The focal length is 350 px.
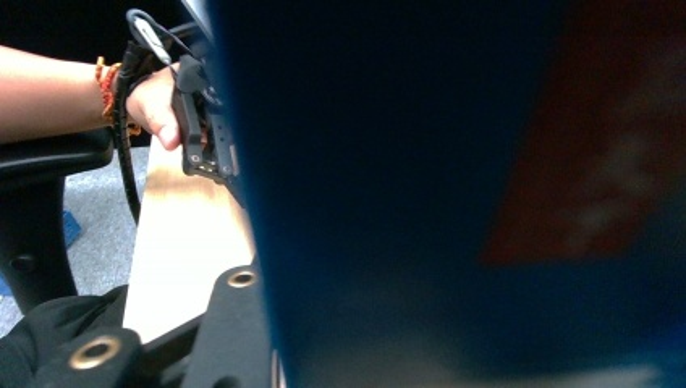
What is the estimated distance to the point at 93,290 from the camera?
3.252 ft

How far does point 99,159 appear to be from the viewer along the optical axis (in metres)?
0.356

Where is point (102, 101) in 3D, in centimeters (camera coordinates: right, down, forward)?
(-22.1, -8.6, 32.2)

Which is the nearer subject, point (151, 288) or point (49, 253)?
point (151, 288)

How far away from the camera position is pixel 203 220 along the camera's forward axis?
0.327m

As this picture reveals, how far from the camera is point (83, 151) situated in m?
0.349

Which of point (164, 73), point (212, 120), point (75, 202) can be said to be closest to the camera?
point (212, 120)

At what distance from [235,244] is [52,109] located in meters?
0.207

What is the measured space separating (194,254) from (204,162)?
0.088 metres

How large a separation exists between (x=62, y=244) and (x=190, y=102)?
29.9 cm

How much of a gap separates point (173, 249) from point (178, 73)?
143mm

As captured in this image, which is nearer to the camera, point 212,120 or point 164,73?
point 212,120

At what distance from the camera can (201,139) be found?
255 mm

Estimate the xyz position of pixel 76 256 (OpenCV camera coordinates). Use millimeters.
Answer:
(-825, 194, 1084)

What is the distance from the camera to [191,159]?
0.813 feet

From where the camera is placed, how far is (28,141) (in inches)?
13.48

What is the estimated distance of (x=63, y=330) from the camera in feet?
0.944

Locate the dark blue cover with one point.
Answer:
(452, 201)
